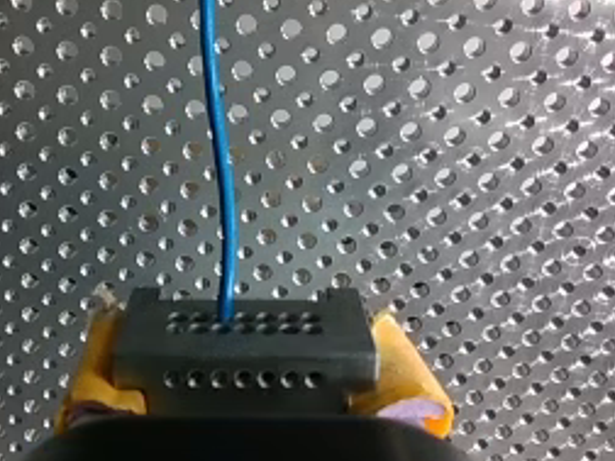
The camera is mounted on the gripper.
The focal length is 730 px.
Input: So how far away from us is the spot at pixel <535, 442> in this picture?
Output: ~419 mm
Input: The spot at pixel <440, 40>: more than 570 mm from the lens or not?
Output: no
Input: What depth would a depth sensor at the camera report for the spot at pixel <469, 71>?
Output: ~337 mm
